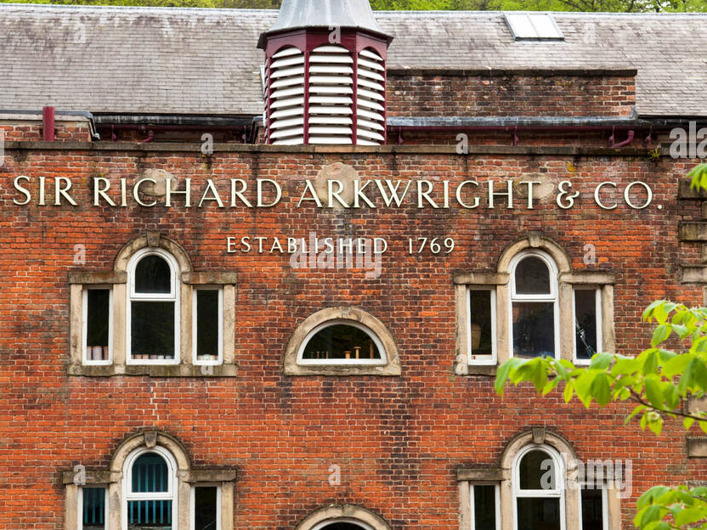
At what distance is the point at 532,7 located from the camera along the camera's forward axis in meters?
39.9

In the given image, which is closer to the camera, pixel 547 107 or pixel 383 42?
pixel 383 42

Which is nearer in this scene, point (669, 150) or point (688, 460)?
point (688, 460)

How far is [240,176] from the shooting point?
15.4 metres

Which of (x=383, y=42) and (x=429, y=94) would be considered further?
(x=429, y=94)

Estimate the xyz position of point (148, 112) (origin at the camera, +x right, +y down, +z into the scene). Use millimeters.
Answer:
(-3706, -2752, 20149)

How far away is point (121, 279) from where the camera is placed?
15.0 metres

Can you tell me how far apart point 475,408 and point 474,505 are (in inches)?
51.8

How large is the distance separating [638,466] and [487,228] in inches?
151

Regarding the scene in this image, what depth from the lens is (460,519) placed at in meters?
14.8

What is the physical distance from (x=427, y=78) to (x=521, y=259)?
594 cm

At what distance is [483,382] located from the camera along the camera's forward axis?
15243mm

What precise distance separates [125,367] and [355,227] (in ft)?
12.0

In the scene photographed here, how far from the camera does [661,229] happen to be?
15.7 m

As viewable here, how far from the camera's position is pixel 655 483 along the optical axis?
1496 cm

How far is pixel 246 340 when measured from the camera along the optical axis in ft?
49.6

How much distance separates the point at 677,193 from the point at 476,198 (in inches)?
111

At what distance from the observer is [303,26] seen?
16418 mm

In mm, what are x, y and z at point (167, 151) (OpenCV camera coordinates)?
(-2543, -1553, 15274)

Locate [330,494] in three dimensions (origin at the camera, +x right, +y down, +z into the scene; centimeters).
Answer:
(-30, 307, 1482)

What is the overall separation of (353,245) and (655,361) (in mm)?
9253
